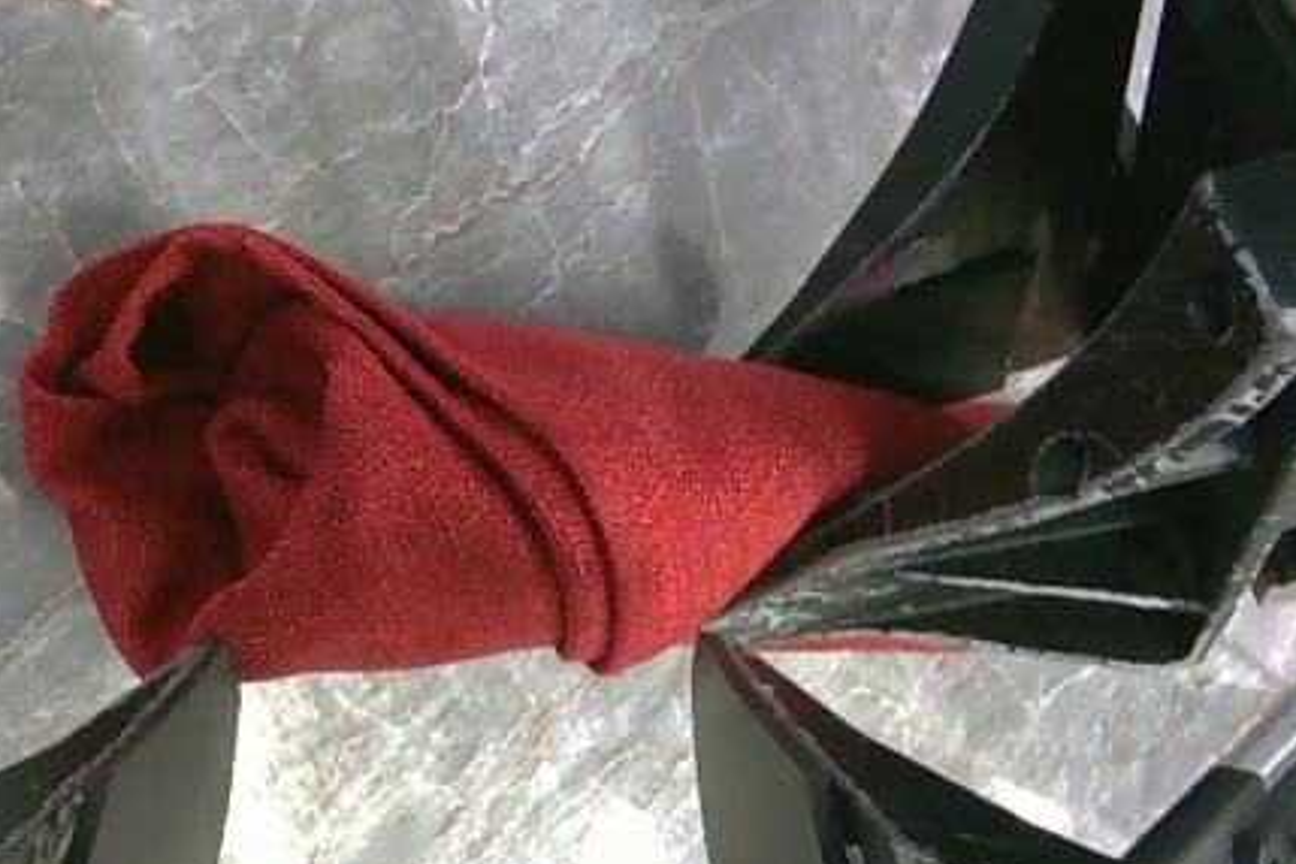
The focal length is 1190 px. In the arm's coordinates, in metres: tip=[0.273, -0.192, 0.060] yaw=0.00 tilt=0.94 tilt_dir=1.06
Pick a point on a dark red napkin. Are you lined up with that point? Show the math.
Dark red napkin: at (309, 475)
Going straight down, the gripper lands at: (426, 660)
Offset right in the picture ≈ -0.015 m
Offset up in the picture ≈ 0.025 m
Picture right, in the arm's axes = (cos(yaw), sin(yaw)) = (cos(0.00), sin(0.00)) = (1.000, 0.000)
Picture up, in the arm's axes = (-sin(yaw), cos(yaw)) = (0.000, 1.000)
Move = offset right × picture right + offset up × picture up = -0.015 × (1.000, 0.000) + 0.025 × (0.000, 1.000) = (-0.015, 0.025) m
New position = tip + move = (0.273, -0.192) + (-0.015, 0.025) = (0.258, -0.167) m
Distance to move = √((-0.015)² + 0.025²) = 0.029 m
Lined up (within 0.02 m)? 0.029 ≥ 0.02, so no
